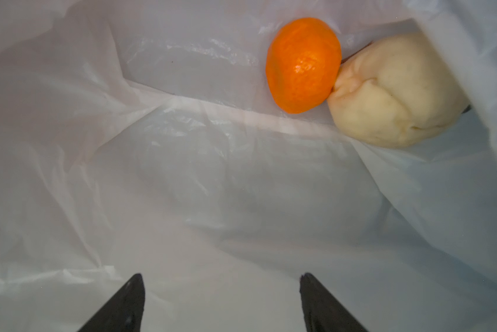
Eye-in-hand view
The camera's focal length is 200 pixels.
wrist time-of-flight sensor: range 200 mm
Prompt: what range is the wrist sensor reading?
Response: 200 mm

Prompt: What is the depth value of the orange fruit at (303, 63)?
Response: ~5.6 inches

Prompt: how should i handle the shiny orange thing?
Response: grip it gently so you don't squash or bruise it.

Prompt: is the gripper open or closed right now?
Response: the gripper is open, with its two fingers spread well apart.

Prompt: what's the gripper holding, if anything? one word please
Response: nothing

